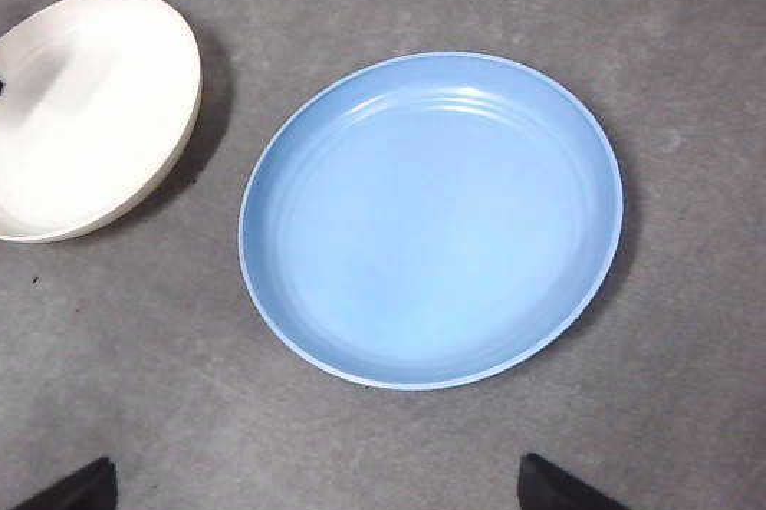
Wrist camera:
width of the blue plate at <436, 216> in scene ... 20 cm
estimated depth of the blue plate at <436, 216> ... 36 cm
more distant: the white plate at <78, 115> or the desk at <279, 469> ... The white plate
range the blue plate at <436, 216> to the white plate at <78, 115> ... 27 cm
